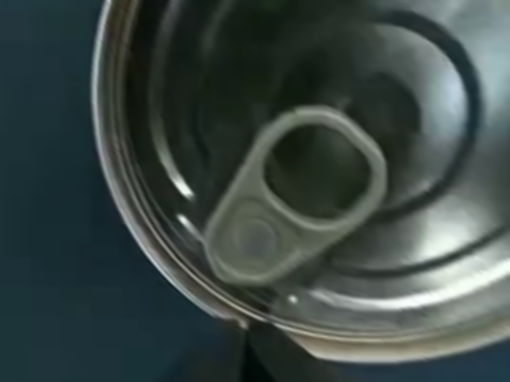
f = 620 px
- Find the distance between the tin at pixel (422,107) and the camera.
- 0.136 meters.
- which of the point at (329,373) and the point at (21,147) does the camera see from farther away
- The point at (21,147).
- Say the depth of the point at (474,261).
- 0.138 meters.
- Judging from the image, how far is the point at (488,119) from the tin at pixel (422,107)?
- 0.014 meters.
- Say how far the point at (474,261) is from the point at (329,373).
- 0.067 meters.
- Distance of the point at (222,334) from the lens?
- 0.097 meters.
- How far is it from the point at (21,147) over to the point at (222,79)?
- 0.050 meters.
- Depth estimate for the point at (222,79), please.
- 0.131 meters.
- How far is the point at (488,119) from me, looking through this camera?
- 0.136 meters.
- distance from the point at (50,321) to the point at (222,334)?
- 0.070 meters.
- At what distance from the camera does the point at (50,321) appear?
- 0.148 meters.
